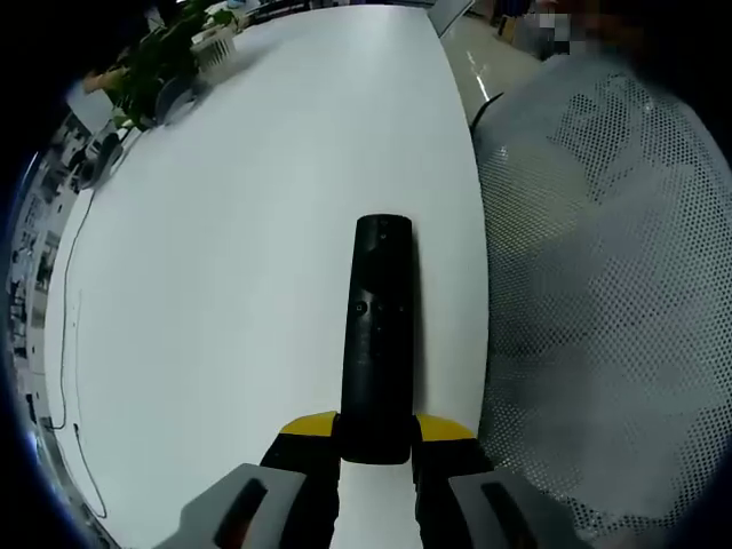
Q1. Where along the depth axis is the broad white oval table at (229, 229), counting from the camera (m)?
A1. 0.170 meters

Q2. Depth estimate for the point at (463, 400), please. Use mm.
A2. 140 millimeters

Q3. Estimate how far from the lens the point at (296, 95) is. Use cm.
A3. 21.6 centimeters

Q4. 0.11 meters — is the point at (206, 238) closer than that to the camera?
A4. no

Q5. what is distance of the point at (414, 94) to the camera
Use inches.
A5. 8.4 inches

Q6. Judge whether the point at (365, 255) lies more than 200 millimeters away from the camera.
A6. no

